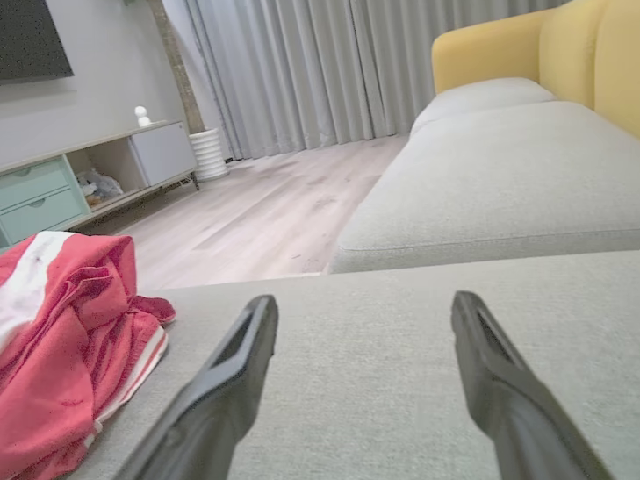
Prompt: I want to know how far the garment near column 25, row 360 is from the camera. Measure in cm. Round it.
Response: About 31 cm

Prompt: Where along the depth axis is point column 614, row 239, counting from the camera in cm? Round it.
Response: About 51 cm

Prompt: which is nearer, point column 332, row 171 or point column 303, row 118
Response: Point column 332, row 171

